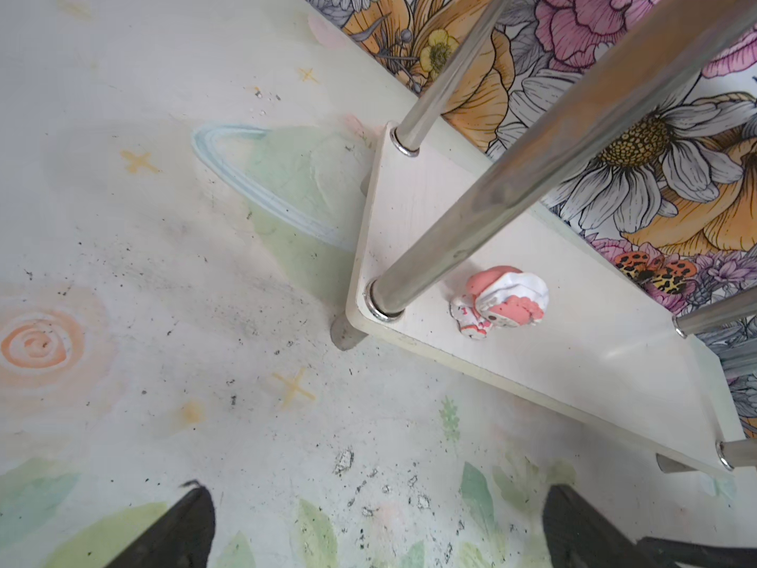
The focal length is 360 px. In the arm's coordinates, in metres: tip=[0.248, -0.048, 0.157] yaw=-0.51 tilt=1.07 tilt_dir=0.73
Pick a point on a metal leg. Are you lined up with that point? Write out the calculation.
Metal leg: pixel (686, 29)
Going straight down, the gripper lands at: (247, 519)
Offset right in the image ≈ 0.046 m
Offset up in the image ≈ 0.108 m
Image right, in the arm's axes = (cos(yaw), sin(yaw)) = (cos(-0.51), sin(-0.51)) = (0.873, -0.488)
Image up, in the arm's axes = (-sin(yaw), cos(yaw)) = (0.488, 0.873)
Move = offset right × image right + offset up × image up = 0.046 × (0.873, -0.488) + 0.108 × (0.488, 0.873) = (0.093, 0.072) m
Goal = tip + move = (0.248, -0.048) + (0.093, 0.072) = (0.341, 0.024) m
Distance to move = √(0.093² + 0.072²) = 0.118 m
Lined up (within 0.02 m)? 0.118 ≥ 0.02, so no
